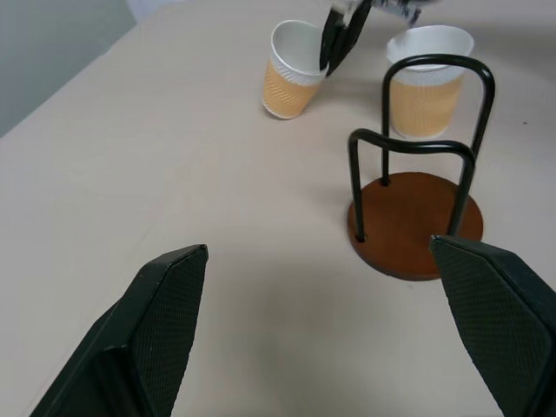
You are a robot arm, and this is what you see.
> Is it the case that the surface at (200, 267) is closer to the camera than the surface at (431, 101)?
yes
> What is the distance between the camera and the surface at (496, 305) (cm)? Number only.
7.2
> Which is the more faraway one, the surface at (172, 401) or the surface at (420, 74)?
surface at (420, 74)
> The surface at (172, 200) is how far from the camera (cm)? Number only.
34.8
